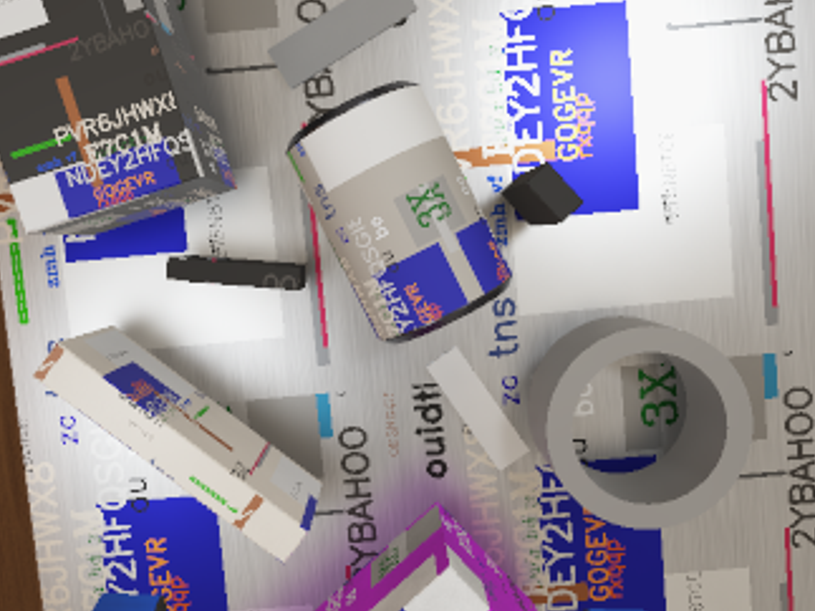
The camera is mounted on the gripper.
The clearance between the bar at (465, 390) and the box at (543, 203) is 7.7 centimeters.
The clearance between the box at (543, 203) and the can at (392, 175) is 1.8 centimeters.
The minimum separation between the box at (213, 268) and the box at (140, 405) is 4.5 centimeters.
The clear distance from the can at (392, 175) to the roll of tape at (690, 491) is 4.8 centimeters.
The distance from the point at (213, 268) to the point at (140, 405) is 7.6 centimeters.
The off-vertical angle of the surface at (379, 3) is 90°.
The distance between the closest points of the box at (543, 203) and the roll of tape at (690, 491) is 6.1 centimeters.
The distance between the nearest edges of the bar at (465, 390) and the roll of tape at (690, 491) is 0.5 centimeters.
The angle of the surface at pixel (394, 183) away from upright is 85°.
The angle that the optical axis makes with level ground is 85°.
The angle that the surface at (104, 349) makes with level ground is 90°.
